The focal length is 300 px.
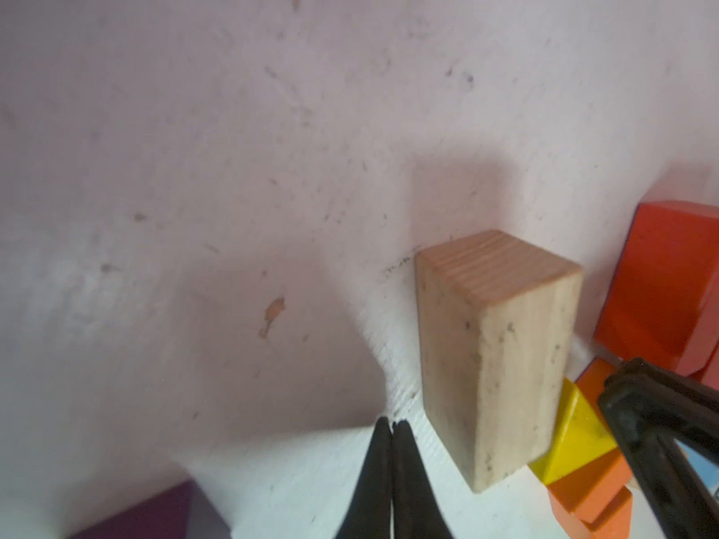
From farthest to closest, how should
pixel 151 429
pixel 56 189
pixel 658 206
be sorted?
pixel 658 206 → pixel 151 429 → pixel 56 189

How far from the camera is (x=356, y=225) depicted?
7.3 centimetres

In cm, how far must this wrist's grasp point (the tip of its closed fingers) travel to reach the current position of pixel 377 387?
1.5

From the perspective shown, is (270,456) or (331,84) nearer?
(331,84)

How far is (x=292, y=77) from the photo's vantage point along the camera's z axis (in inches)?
2.29

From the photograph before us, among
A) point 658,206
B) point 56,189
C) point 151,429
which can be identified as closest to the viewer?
point 56,189

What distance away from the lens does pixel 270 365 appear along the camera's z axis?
80 millimetres

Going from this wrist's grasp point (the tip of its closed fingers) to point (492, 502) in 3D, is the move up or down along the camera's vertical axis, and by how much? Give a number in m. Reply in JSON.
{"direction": "down", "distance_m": 0.064}

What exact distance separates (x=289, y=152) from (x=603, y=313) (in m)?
0.143

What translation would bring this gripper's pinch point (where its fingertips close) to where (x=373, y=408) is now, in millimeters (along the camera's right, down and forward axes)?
(-5, -7, 3)

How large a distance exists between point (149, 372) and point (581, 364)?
16.5cm

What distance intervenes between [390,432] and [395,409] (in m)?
0.016

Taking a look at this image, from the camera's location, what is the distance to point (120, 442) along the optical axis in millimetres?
75

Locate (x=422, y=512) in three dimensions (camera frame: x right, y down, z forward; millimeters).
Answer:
(13, 46, 60)

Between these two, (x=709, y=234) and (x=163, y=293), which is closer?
(x=163, y=293)

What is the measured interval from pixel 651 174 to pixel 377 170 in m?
0.110

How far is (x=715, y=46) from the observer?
3.44 inches

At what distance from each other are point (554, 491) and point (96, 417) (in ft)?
0.524

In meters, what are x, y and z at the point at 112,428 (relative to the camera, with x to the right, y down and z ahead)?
(-0.055, 0.033, 0.073)

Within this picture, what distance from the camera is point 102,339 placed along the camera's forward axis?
6.6 centimetres

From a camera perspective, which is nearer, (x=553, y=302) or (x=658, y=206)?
(x=553, y=302)

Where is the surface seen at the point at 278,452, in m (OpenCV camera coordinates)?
(-0.023, 0.050, 0.092)

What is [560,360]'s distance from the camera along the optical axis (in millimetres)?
72

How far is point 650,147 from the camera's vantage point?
0.096 m

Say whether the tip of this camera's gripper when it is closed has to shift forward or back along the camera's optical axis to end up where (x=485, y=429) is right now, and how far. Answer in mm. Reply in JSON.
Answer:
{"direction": "back", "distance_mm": 21}

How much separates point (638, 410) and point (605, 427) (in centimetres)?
2.1

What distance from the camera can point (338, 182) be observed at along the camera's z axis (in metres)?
0.068
